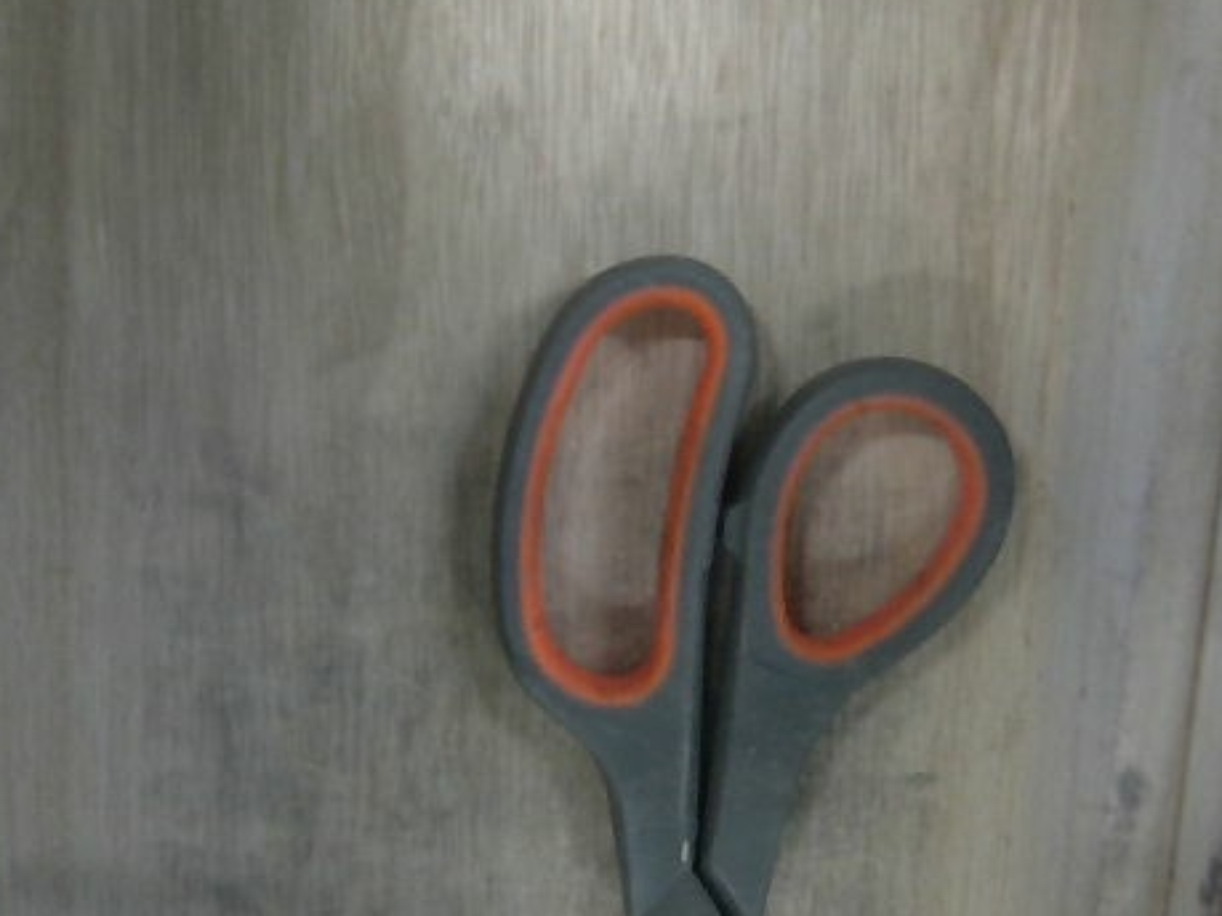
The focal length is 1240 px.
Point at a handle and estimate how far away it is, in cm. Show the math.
Location: (634, 712)
Opposite edges: (497, 566), (700, 592)
Size in pixels = sqrt((700 - 497)^2 + (592 - 566)^2) = 205 px
True size: about 3.2 cm
Depth = focal length * true size / size in pixels = 1240 * 3.2 / 205 = 19.4 cm
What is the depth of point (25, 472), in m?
0.195
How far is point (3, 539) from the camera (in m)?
0.197
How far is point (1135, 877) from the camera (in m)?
0.169
